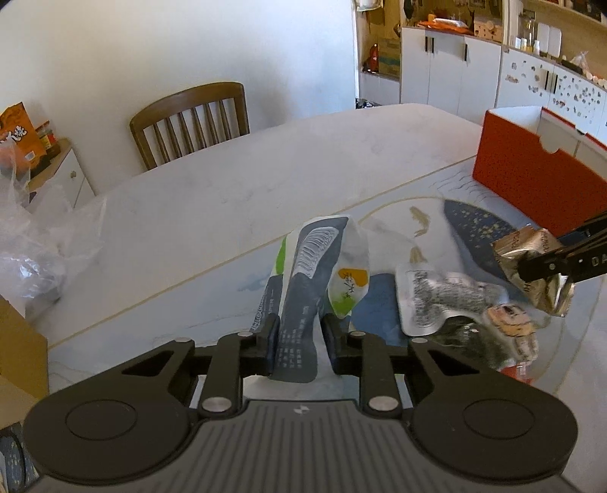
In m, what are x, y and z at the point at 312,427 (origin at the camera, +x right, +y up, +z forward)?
(0.003, -0.037, 0.051)

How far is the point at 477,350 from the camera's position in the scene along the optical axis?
15.7 centimetres

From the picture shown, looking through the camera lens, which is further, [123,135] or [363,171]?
[123,135]

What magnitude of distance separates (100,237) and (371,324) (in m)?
0.354

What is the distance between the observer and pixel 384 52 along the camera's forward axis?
212.2 cm

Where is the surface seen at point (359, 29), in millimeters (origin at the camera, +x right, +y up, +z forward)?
(619, 2284, 2171)

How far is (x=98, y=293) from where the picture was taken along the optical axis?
0.812 ft

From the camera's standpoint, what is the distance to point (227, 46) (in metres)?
0.819

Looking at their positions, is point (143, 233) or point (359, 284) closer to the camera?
point (359, 284)

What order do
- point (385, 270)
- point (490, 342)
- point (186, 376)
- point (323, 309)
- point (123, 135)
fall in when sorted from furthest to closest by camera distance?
1. point (123, 135)
2. point (385, 270)
3. point (490, 342)
4. point (323, 309)
5. point (186, 376)

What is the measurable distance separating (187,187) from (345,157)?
23.5cm

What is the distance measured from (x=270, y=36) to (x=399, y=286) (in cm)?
108.1

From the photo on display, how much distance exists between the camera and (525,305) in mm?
191

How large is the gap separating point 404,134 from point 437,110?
23.1cm

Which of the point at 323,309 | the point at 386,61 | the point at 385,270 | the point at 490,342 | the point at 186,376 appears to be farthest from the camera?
the point at 386,61

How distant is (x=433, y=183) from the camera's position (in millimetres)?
336

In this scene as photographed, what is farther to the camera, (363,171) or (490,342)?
(363,171)

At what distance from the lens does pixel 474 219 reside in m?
0.280

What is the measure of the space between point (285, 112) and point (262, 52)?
294mm

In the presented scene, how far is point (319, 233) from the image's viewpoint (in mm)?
135

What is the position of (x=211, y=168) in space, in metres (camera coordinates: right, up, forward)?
(-0.136, 0.129, 0.410)

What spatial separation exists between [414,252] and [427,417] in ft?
0.730

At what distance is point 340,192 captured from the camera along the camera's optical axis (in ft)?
1.092
